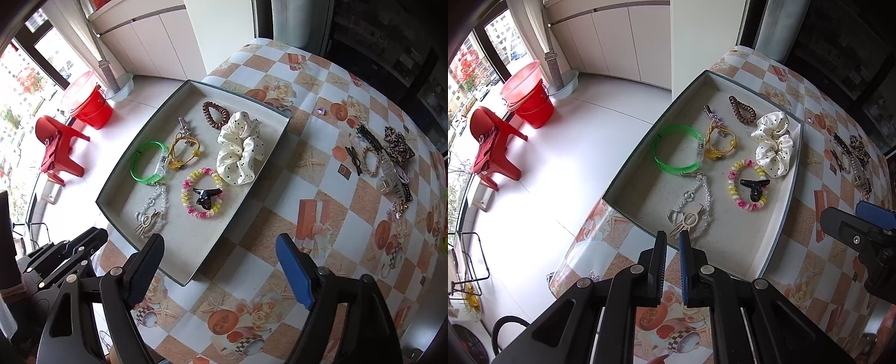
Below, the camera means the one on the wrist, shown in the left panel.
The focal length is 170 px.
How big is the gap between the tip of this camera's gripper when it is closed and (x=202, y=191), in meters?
0.12

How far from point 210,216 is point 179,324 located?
0.618 feet

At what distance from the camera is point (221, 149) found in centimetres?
24.9

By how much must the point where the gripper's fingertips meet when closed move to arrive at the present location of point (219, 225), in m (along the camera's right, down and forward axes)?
(-0.001, 0.013, 0.113)

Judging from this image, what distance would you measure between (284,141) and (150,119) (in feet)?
0.77

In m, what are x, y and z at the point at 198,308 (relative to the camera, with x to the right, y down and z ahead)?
(-0.031, 0.179, 0.216)

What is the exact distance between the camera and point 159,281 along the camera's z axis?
23.5 cm

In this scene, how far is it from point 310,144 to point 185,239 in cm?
25.3

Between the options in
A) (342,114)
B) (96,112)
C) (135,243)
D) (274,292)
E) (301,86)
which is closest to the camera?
(274,292)

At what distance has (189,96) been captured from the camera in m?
0.31

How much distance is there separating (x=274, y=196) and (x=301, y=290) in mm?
187

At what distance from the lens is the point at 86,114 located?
37.59 inches

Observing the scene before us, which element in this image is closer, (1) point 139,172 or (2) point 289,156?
(2) point 289,156

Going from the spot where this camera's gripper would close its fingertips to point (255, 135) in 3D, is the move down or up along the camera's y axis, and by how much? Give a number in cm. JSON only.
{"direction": "up", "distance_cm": 11.3}

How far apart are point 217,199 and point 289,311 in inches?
8.00

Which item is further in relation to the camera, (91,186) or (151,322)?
(91,186)

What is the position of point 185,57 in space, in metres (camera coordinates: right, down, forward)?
(-0.198, -0.780, 0.767)

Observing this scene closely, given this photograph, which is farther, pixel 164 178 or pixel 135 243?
pixel 164 178

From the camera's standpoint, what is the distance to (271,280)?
212 millimetres

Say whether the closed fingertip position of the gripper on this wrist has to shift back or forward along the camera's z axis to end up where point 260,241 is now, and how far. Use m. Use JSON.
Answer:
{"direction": "forward", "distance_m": 0.101}

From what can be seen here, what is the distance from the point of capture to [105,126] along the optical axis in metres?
1.16

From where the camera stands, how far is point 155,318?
218 millimetres

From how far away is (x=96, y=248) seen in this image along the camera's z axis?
14.6cm

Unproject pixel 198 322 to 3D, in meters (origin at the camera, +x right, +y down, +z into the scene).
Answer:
(-0.034, 0.204, 0.209)

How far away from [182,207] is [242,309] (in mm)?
179

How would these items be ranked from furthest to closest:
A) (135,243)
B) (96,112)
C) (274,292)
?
(96,112) → (135,243) → (274,292)

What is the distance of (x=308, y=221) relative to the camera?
224mm
